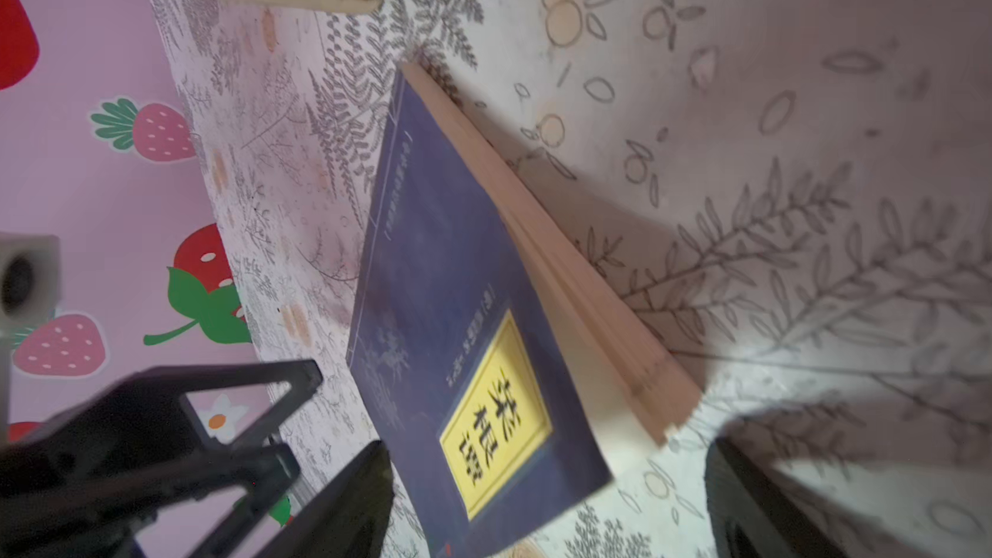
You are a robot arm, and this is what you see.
1. How far should the hand move laterally to line up with the shelved navy book at pixel x=456, y=361?
3.6 cm to the left
2. fingers to the yellow label at pixel x=499, y=427 how far
4.6 cm
3. How far ahead of the fingertips, along the approach axis, is the shelved navy book at pixel x=456, y=361?
5.2 cm
